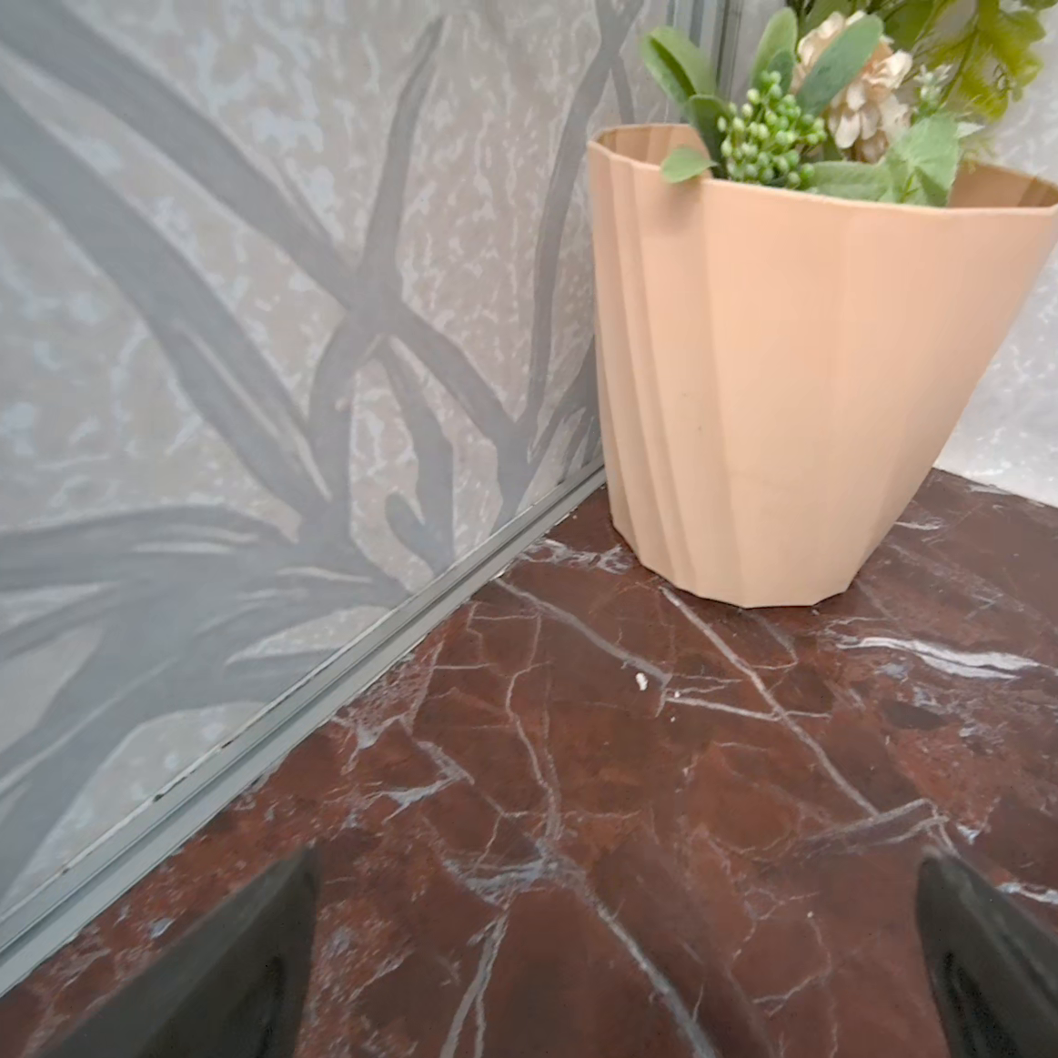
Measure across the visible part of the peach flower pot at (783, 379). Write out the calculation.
Physical span: about 17.7 cm
Edges: (774, 606), (829, 198)
Span in the image = sqrt((829 - 774)^2 + (606 - 198)^2) = 412 px
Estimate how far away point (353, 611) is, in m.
0.34
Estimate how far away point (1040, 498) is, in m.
0.46
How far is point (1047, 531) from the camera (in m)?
0.40
